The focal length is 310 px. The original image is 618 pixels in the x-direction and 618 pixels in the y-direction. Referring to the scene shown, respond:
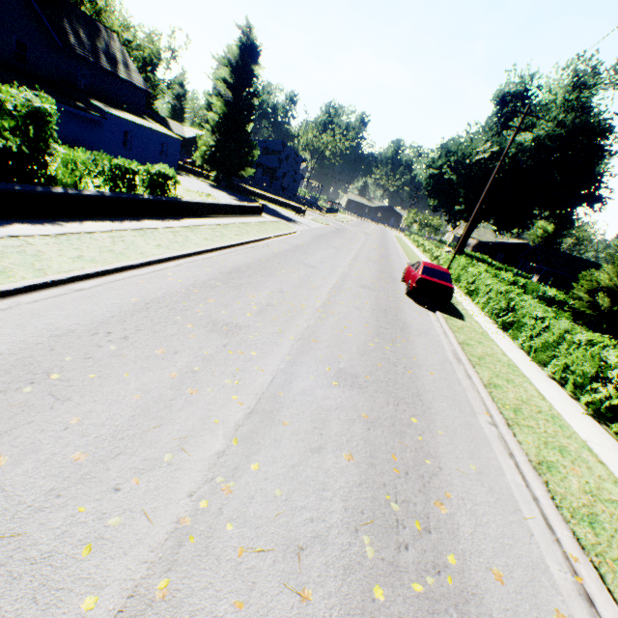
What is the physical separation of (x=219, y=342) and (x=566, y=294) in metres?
45.8

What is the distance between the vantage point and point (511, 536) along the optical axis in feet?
12.6

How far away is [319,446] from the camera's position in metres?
4.15

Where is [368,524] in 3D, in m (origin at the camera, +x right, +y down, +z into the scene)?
(0.64, 2.34, 3.35)

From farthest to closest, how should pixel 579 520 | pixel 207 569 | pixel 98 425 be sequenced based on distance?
pixel 579 520
pixel 98 425
pixel 207 569

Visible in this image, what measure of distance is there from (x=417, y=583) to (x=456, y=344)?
26.2 ft

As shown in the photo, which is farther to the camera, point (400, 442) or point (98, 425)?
point (400, 442)

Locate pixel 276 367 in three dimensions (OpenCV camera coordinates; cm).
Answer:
(-58, 105, 556)

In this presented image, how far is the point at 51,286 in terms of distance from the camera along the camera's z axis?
562 cm

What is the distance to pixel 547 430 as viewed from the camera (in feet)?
21.4

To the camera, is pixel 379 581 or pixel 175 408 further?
pixel 175 408

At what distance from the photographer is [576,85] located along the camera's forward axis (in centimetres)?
2964

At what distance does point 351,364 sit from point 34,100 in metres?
11.7

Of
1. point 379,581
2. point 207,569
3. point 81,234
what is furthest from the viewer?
point 81,234

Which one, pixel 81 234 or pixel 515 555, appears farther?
pixel 81 234

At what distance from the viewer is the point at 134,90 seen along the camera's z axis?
32312mm

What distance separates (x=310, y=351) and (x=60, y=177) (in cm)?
1034

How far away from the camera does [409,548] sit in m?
3.26

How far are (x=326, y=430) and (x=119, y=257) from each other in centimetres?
650

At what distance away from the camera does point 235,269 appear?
9891mm

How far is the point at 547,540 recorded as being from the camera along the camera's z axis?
3.98 m

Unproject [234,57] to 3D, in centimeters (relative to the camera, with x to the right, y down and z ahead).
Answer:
(-780, -2620, 3219)

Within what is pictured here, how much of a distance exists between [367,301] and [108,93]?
1376 inches
